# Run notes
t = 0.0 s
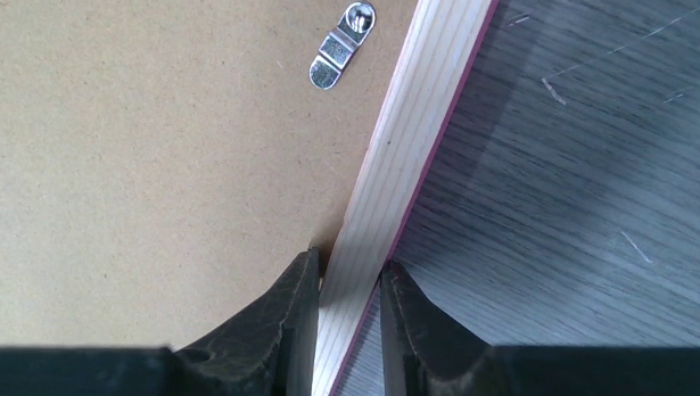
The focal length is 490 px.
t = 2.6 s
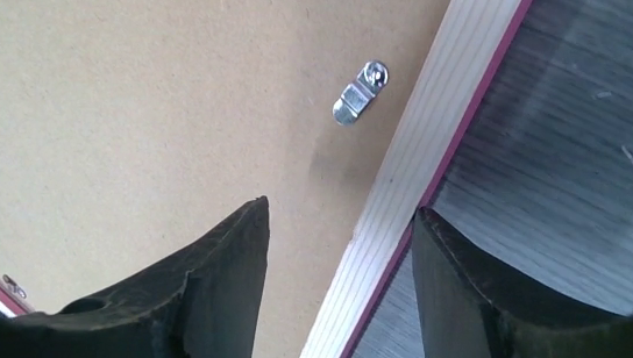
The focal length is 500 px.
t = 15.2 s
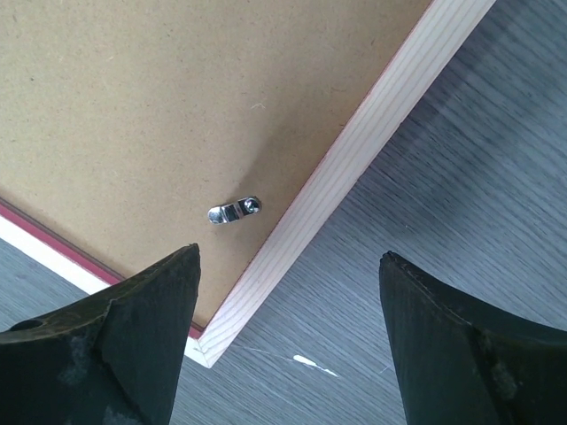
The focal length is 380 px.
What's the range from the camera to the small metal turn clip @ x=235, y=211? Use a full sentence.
Relative to the camera, the small metal turn clip @ x=235, y=211 sits at a depth of 16.1 cm.
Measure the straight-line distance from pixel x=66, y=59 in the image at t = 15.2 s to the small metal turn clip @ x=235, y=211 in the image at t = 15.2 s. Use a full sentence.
distance from pixel x=66, y=59 in the image at t = 15.2 s to the small metal turn clip @ x=235, y=211 in the image at t = 15.2 s is roughly 8.9 cm
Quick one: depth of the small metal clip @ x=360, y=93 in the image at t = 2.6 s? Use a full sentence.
The camera is separated from the small metal clip @ x=360, y=93 in the image at t = 2.6 s by 15.5 cm.
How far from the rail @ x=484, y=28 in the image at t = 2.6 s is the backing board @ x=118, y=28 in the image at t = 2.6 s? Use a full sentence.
The distance of the backing board @ x=118, y=28 in the image at t = 2.6 s from the rail @ x=484, y=28 in the image at t = 2.6 s is about 14.6 cm.
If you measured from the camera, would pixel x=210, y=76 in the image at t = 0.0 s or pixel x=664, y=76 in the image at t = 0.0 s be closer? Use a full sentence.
Between pixel x=664, y=76 in the image at t = 0.0 s and pixel x=210, y=76 in the image at t = 0.0 s, the nearer to the camera turns out to be pixel x=664, y=76 in the image at t = 0.0 s.
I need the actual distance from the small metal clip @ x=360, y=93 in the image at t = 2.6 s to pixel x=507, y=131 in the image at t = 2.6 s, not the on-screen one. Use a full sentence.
Taking depth into account, the small metal clip @ x=360, y=93 in the image at t = 2.6 s and pixel x=507, y=131 in the image at t = 2.6 s are 4.6 cm apart.
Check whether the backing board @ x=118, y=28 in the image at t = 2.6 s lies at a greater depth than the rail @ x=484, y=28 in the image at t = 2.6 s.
yes
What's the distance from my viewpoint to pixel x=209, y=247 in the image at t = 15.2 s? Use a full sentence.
Along the camera's viewing axis, pixel x=209, y=247 in the image at t = 15.2 s is 17.3 cm out.
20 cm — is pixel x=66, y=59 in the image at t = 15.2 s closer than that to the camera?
yes
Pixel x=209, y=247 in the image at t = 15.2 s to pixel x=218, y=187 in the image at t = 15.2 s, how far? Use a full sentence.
A straight line from pixel x=209, y=247 in the image at t = 15.2 s to pixel x=218, y=187 in the image at t = 15.2 s would be 3.0 cm long.
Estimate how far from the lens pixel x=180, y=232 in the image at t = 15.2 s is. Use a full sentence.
Judging by eye, pixel x=180, y=232 in the image at t = 15.2 s is 17.4 cm from the camera.
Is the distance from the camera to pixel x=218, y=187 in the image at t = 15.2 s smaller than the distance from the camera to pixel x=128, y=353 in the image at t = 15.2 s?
no
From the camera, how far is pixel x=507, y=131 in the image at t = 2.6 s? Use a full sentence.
Pixel x=507, y=131 in the image at t = 2.6 s appears at a camera distance of 13.7 cm.
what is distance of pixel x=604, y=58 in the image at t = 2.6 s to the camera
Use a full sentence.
Along the camera's viewing axis, pixel x=604, y=58 in the image at t = 2.6 s is 11.7 cm out.
